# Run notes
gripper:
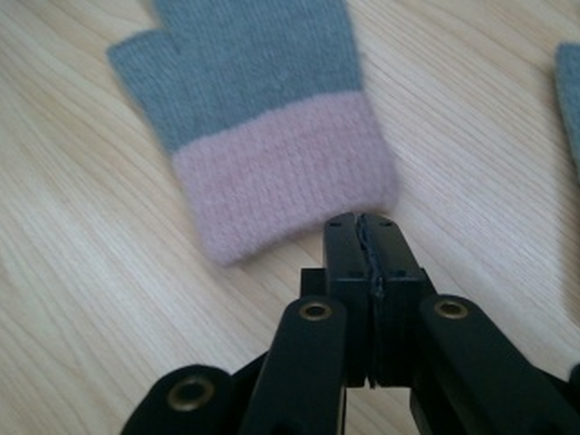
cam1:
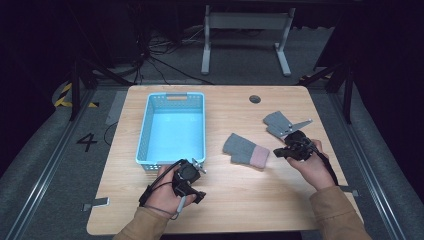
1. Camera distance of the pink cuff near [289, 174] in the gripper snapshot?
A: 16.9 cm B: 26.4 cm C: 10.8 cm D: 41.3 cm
A
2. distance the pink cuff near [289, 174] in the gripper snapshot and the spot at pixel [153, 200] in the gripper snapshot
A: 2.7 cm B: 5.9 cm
B
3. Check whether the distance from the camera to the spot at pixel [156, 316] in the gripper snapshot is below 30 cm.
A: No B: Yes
B
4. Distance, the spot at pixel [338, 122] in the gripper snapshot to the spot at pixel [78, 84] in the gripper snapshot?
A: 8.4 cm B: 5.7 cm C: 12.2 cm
C
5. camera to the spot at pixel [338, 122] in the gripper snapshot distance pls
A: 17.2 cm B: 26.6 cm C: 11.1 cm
A
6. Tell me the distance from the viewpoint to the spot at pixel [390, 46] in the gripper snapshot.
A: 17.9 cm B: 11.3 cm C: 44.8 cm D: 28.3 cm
A
